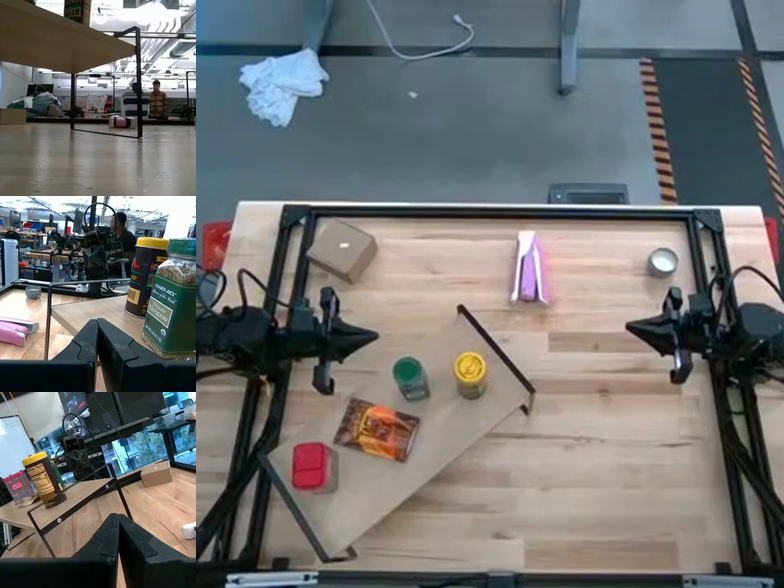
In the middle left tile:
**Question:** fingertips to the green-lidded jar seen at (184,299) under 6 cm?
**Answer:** no

